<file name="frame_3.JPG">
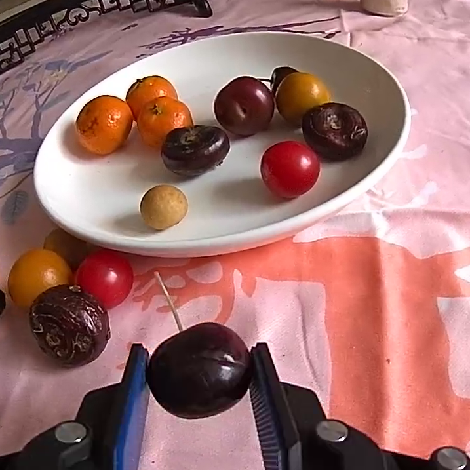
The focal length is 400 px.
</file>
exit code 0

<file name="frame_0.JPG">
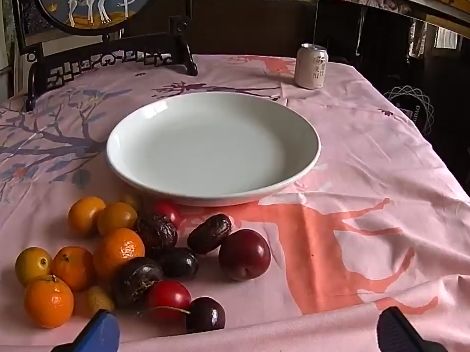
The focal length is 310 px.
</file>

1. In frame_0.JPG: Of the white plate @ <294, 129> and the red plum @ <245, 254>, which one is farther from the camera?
The white plate
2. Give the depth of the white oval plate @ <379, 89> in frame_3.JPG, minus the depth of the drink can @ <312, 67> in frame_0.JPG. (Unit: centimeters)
-31.9 cm
